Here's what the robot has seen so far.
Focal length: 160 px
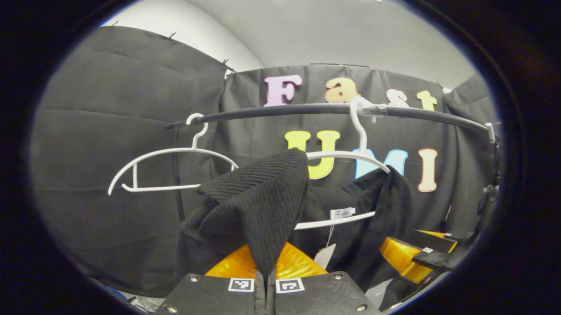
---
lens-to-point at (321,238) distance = 21 cm.
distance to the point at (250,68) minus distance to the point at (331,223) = 191 cm.
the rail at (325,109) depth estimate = 22 cm.
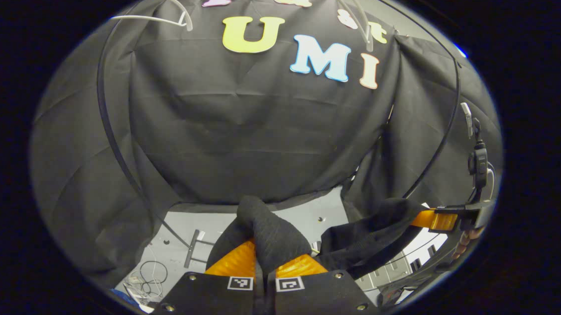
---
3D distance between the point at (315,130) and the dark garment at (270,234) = 90 cm.
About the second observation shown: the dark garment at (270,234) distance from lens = 10 cm.
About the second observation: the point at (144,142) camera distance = 67 cm.
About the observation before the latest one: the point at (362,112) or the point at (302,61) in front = The point at (362,112).
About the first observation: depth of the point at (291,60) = 241 cm.
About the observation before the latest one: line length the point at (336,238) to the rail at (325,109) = 23 cm.
